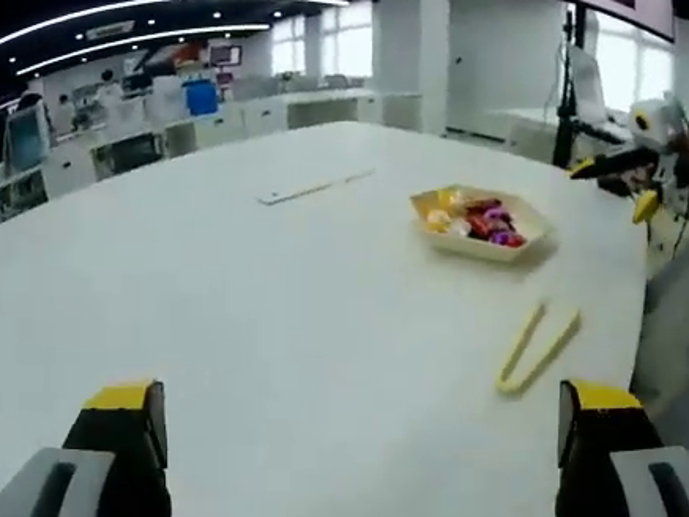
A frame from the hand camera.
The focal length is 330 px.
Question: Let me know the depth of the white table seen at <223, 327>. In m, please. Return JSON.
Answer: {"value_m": 0.31}

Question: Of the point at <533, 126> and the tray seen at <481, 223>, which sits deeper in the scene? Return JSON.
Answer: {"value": "point at <533, 126>"}

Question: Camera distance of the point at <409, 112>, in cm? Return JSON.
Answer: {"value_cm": 420}

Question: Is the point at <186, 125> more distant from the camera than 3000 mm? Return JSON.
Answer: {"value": false}

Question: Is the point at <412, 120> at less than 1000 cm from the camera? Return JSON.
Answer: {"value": true}

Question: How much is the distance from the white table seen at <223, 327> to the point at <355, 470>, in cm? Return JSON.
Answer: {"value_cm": 19}

